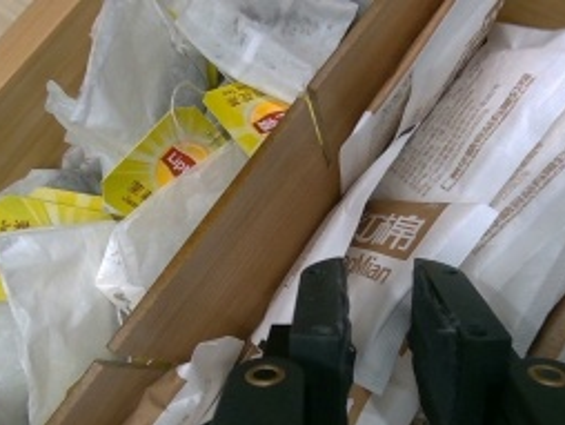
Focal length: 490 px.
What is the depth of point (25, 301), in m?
0.109
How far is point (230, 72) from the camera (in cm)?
13.7
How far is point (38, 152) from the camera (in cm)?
13.5
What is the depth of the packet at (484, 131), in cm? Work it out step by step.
Real span ≈ 5.4 cm
Opposite edges: (433, 201), (559, 31)
Span in the image = √((559 − 433)² + (201 − 31)²) = 212 px
Depth = focal length × real span ÷ span in the image = 490 × 5.4 ÷ 212 = 12.5 cm
